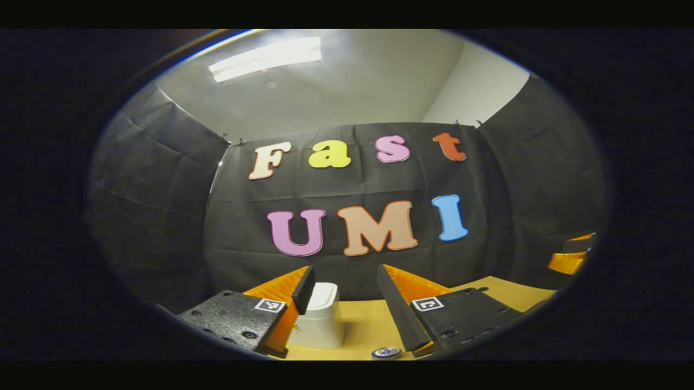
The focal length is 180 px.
the wooden counter at 363,325 to the white desktop garbage bin at 321,323 straight line: 0.410 metres
depth of the white desktop garbage bin at 321,323: 0.254 metres
sensor-to-spot at 315,153 distance: 0.932 metres
which farther the wooden counter at 363,325 vs the spot at 326,154: The spot at 326,154
camera range to the spot at 278,238: 0.800 metres
farther from camera (the spot at 334,70 vs the spot at 437,225): The spot at 334,70
the spot at 364,292 distance to camera: 0.712 metres
